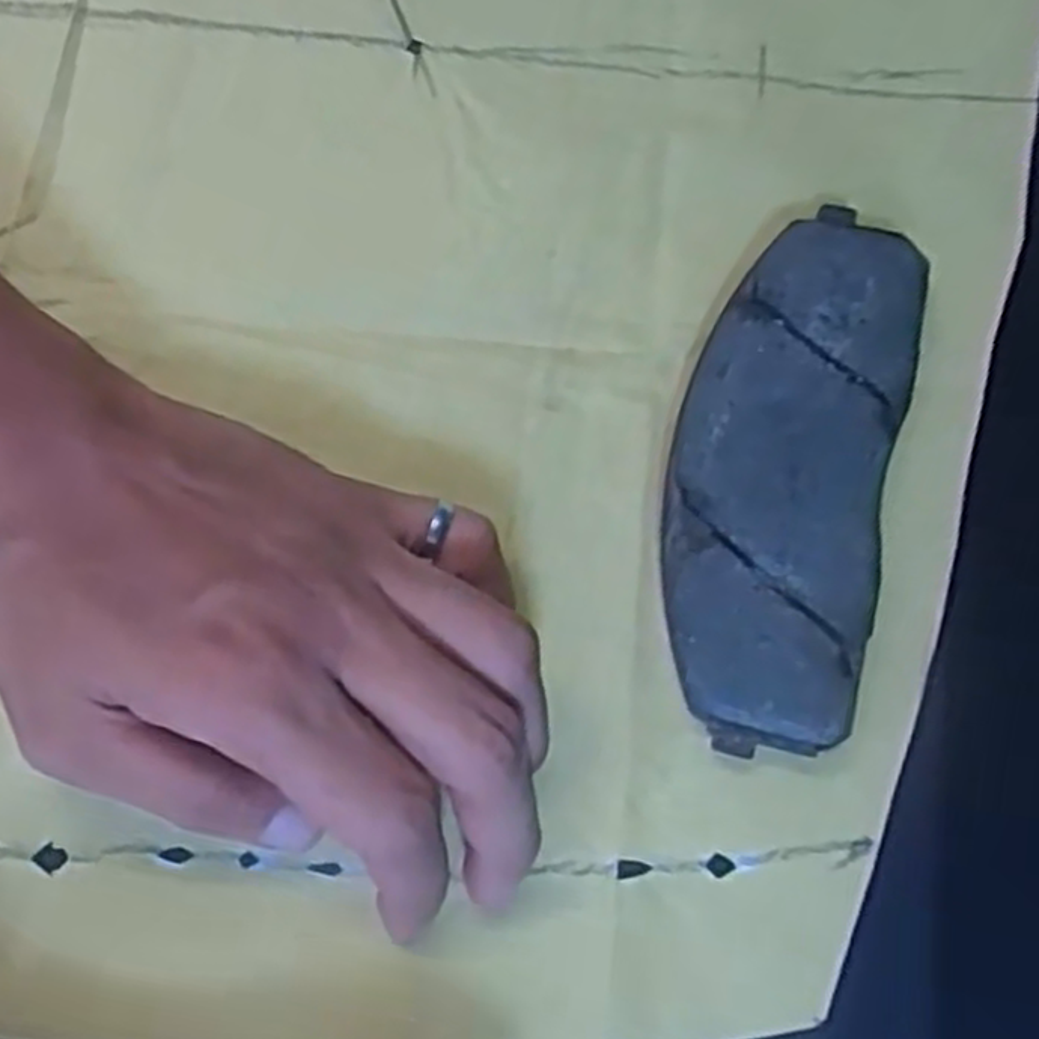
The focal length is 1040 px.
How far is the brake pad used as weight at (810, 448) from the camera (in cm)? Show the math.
Edge pixels: (828, 205), (733, 757)
Actual span ≈ 14.6 cm
Span in the image = √((828 - 733)² + (757 - 205)²) = 560 px
Distance = focal length · actual span / span in the image = 1040 · 14.6 / 560 = 27.1 cm
